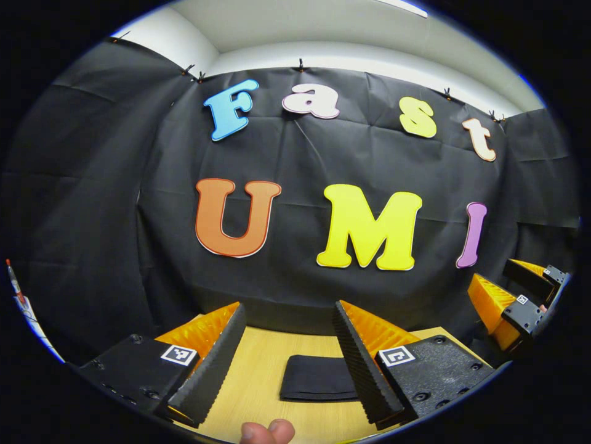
(1) I'd like the distance from the camera to point (372, 277).
Solution: 589 millimeters
(2) I need to know which of point (180, 271) and point (449, 248) is farther from the camera.
Solution: point (180, 271)
(3) How far is point (381, 86) from where the picture was taken?
Solution: 593 millimeters
(4) At what distance from the camera does point (345, 288) appear?
Solution: 597 millimeters
